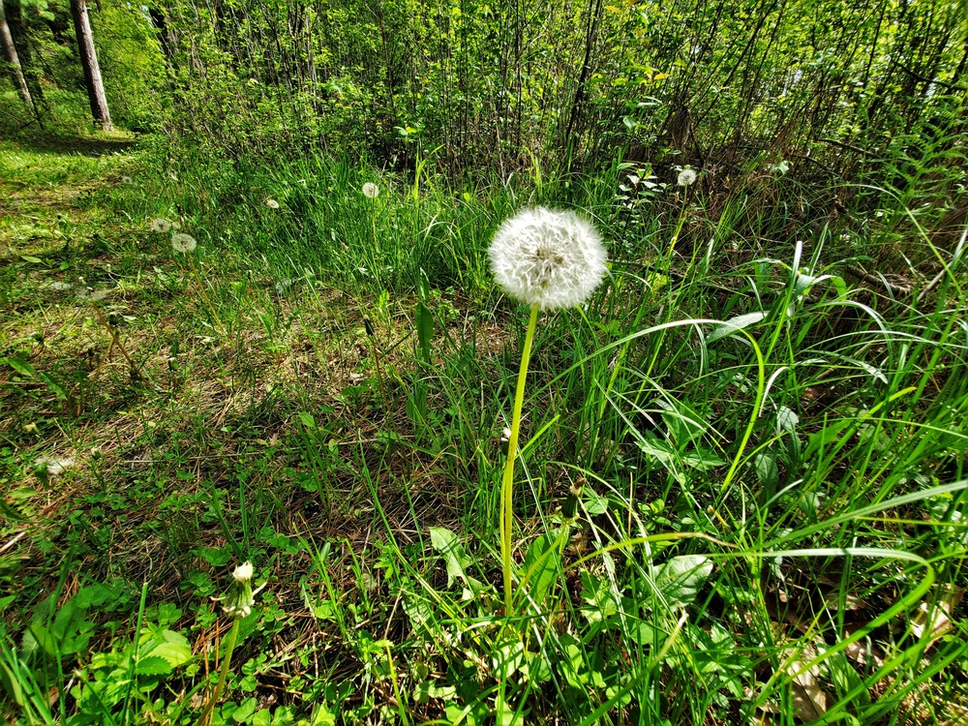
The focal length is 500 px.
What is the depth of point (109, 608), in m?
0.257
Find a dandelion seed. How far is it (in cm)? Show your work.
Location: (548, 258)
Edge pixels: (490, 249), (606, 268)
Span in pixels = √((606 − 490)² + (268 − 249)²) = 118 px
Real span ≈ 5.3 cm
Depth = focal length × real span ÷ span in pixels = 500 × 5.3 ÷ 118 = 22.5 cm
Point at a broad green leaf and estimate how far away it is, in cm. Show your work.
Location: (540, 568)
Edge pixels: (537, 606), (543, 535)
Span in pixels = √((543 − 537)² + (606 − 535)²) = 71 px
Real span ≈ 3.3 cm
Depth = focal length × real span ÷ span in pixels = 500 × 3.3 ÷ 71 = 23.2 cm
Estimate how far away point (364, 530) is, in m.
0.304
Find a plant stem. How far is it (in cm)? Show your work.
Location: (512, 456)
Edge pixels: (506, 613), (532, 305)
Span in pixels = √((532 − 506)² + (613 − 305)²) = 309 px
Real span ≈ 12.6 cm
Depth = focal length × real span ÷ span in pixels = 500 × 12.6 ÷ 309 = 20.4 cm
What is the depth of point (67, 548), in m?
0.296
